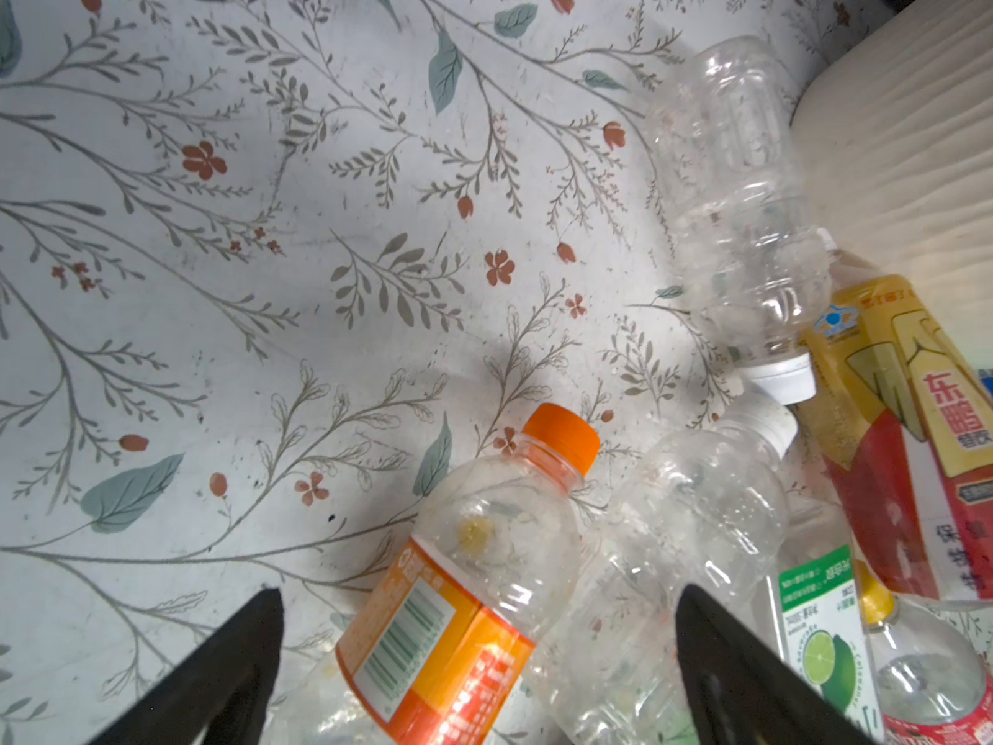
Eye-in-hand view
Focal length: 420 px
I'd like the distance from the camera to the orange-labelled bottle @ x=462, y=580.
13.3 centimeters.
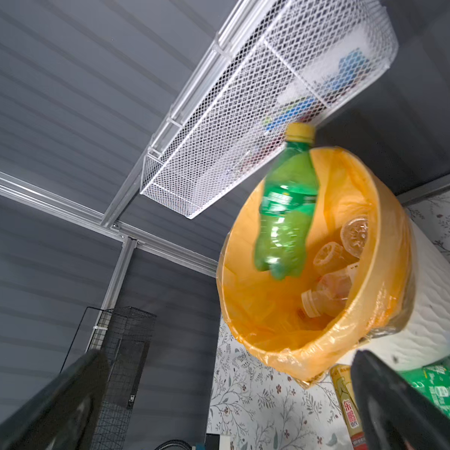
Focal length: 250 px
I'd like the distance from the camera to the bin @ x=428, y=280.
28.9 centimeters.
